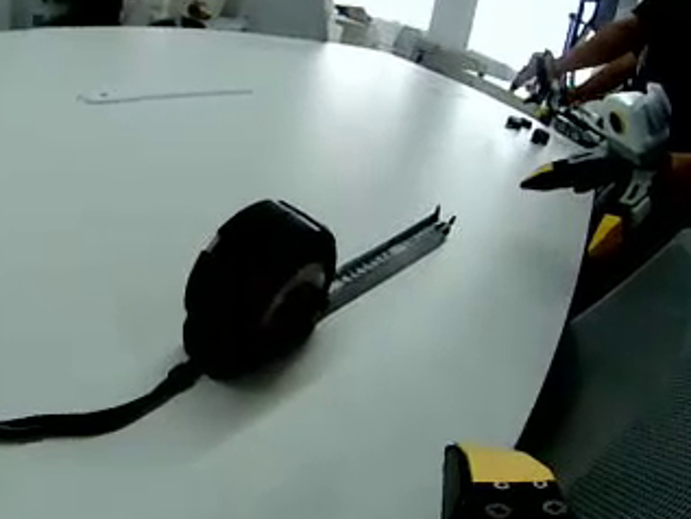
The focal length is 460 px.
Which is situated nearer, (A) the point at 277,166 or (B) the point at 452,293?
(B) the point at 452,293

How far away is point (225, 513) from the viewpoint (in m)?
0.172

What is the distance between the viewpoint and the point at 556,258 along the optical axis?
1.772 ft

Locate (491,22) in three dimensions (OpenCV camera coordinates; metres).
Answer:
(2.142, -2.940, 5.336)

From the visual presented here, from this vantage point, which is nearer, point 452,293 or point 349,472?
point 349,472

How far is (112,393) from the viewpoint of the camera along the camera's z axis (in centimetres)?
19.7

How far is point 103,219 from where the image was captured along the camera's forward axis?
30.6 centimetres

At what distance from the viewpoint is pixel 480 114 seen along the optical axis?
126.1 cm

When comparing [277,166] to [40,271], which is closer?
[40,271]

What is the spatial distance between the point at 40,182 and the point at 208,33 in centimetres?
105.3

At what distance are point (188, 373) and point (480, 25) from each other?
249.39 inches

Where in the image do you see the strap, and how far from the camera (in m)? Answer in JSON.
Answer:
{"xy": [9, 426], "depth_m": 0.154}

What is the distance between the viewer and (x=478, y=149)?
2.833 feet

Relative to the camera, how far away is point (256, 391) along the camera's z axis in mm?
233

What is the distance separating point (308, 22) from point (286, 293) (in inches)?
77.77

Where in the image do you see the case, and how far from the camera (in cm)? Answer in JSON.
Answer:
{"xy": [258, 286], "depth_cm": 21.1}

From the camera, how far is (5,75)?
50.3 cm

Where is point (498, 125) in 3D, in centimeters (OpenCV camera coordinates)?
(45.0, -35.5, 122.1)

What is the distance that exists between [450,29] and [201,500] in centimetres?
644.5
